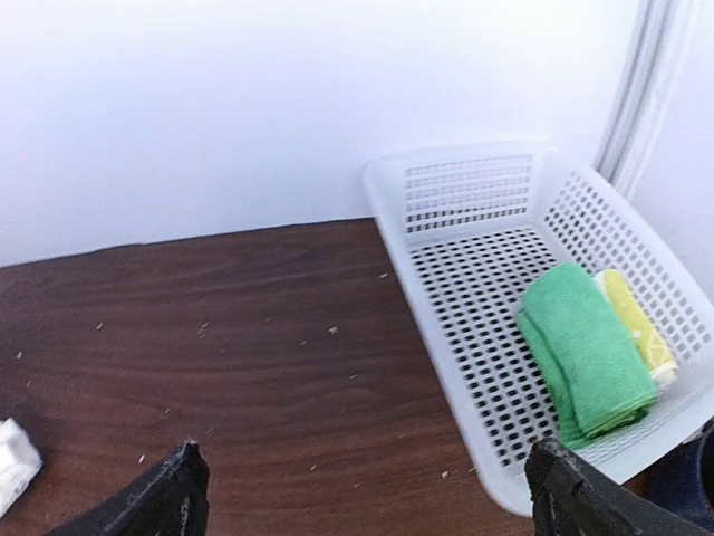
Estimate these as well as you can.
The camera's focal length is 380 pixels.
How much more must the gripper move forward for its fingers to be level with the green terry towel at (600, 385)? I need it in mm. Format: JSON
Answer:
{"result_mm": 126}
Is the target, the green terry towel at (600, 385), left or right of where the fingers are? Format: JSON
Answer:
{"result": "right"}
